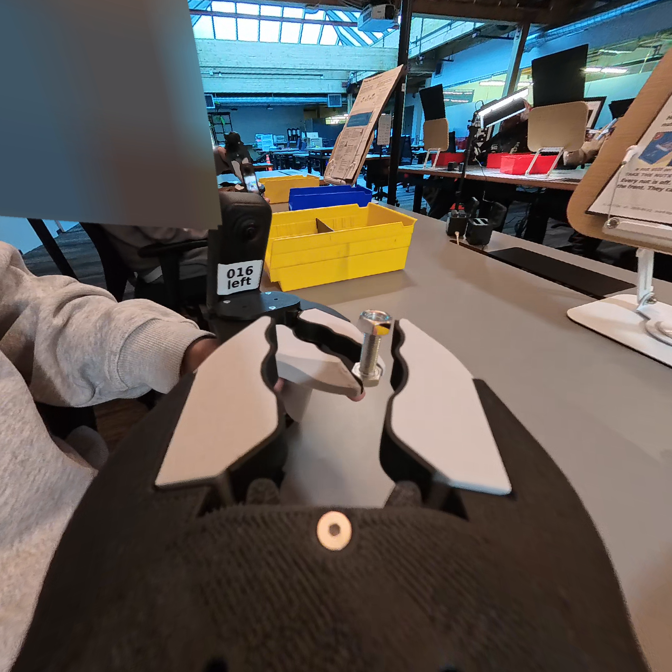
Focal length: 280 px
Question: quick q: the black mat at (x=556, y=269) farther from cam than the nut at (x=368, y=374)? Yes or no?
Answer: yes

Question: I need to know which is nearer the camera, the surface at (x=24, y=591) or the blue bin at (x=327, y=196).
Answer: the surface at (x=24, y=591)

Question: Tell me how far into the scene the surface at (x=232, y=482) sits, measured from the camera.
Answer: 6.4 cm

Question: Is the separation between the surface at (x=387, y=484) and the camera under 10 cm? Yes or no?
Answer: no

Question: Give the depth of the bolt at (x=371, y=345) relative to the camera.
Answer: 15.3 cm

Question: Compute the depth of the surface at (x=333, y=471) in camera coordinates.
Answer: 24.2 cm

